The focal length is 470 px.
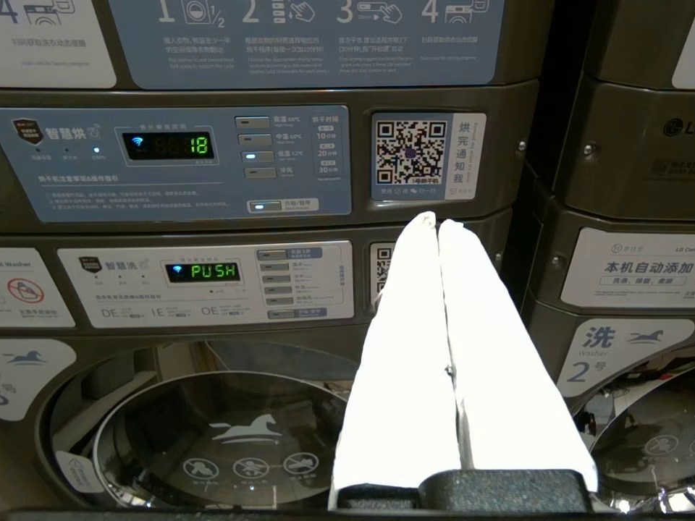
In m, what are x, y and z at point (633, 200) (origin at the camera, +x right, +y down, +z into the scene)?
(0.279, -0.059, 0.438)

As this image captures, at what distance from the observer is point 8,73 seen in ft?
1.221

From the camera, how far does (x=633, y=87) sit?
38.5 cm

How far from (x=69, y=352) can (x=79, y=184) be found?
229mm

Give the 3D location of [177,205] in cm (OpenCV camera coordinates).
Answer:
(-14.8, -4.9, 43.4)

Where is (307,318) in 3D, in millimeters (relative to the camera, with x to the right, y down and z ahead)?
(-42, 62, 522)

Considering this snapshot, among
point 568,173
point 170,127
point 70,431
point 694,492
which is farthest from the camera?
point 694,492

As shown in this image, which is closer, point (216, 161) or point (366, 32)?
point (366, 32)

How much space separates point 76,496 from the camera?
0.750m

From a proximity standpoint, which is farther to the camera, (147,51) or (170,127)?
(170,127)

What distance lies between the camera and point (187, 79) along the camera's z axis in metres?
0.370

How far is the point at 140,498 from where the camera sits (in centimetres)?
75.5

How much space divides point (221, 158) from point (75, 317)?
25.7 cm

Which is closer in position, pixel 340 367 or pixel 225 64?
pixel 225 64

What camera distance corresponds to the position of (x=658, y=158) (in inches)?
16.14

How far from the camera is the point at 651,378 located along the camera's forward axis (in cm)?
60.5

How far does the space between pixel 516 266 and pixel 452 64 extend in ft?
0.958

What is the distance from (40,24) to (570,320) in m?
0.563

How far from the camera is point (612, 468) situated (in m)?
0.742

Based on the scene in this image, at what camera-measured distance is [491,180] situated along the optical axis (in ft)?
1.437

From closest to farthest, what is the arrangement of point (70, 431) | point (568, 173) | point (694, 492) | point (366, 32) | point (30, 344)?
1. point (366, 32)
2. point (568, 173)
3. point (30, 344)
4. point (70, 431)
5. point (694, 492)

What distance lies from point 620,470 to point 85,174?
33.68 inches

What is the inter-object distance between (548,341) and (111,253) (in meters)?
0.497
